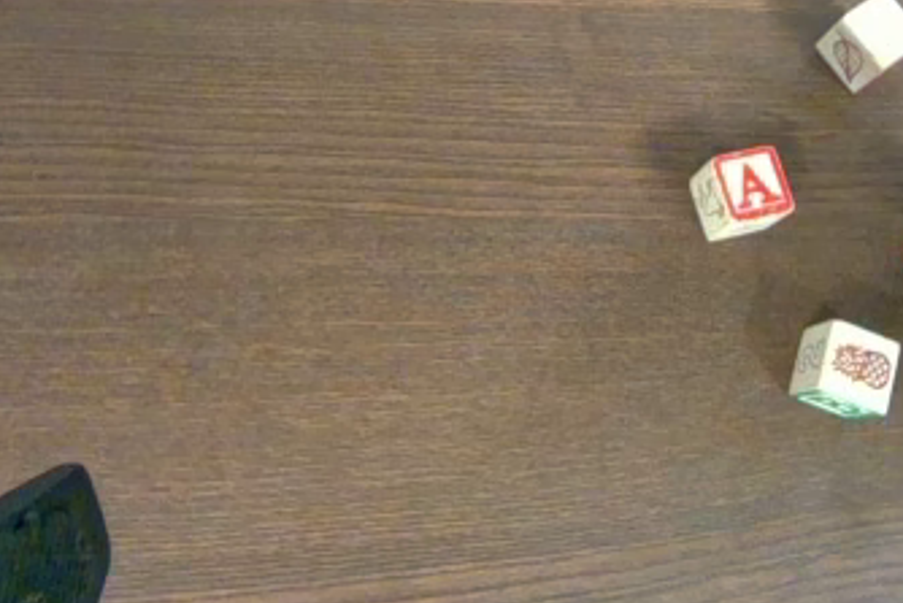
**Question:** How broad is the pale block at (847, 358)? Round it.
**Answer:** 4 cm

